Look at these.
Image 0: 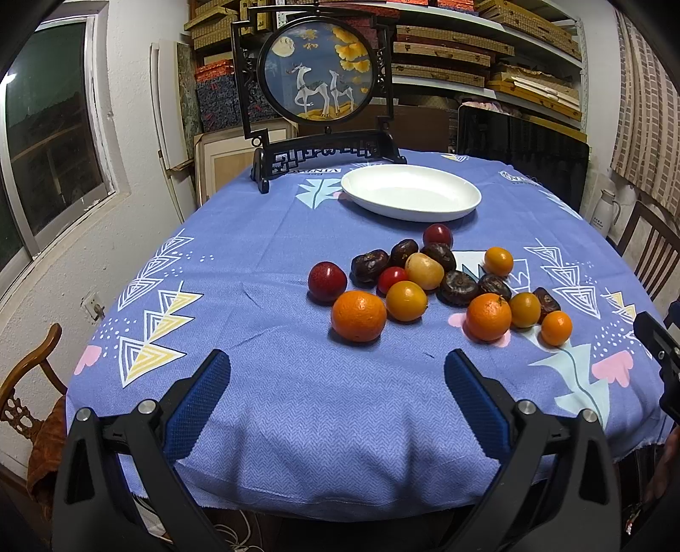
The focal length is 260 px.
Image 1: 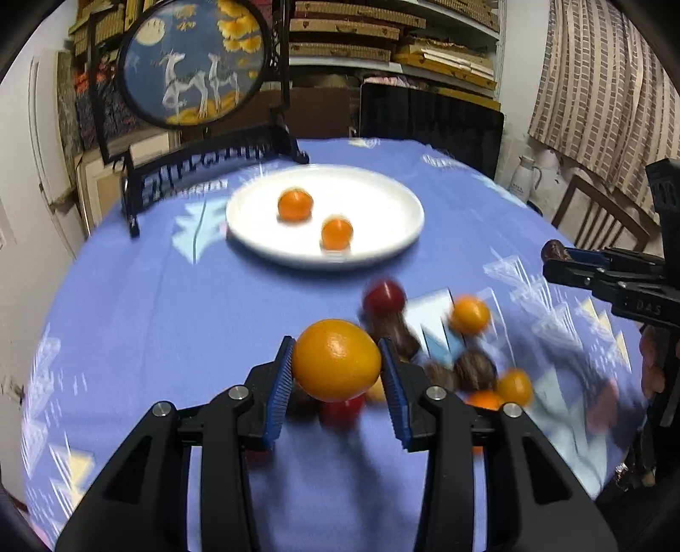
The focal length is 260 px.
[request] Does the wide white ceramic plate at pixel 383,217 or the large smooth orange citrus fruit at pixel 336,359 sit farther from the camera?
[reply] The wide white ceramic plate is more distant.
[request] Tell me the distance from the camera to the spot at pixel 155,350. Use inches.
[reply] I'd estimate 7.5 inches.
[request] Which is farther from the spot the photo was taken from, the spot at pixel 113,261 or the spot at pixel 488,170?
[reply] The spot at pixel 488,170 is more distant.
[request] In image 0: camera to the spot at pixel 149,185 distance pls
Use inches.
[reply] About 42.0 inches.
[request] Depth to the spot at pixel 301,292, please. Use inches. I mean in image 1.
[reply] Its depth is about 10.0 inches.
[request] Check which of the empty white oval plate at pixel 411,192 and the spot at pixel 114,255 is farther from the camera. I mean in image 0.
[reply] The farther one is the spot at pixel 114,255.
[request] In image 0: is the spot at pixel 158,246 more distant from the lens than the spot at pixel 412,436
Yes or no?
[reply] yes
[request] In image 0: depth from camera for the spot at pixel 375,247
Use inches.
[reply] Its depth is about 13.3 inches.
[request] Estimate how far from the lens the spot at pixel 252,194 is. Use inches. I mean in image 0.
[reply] I'd estimate 20.6 inches.
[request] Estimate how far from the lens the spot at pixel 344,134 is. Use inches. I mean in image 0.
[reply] Around 23.7 inches.
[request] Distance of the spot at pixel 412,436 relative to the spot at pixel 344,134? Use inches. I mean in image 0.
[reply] The distance is about 26.1 inches.
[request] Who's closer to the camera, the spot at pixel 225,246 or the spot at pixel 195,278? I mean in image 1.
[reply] The spot at pixel 195,278, I think.
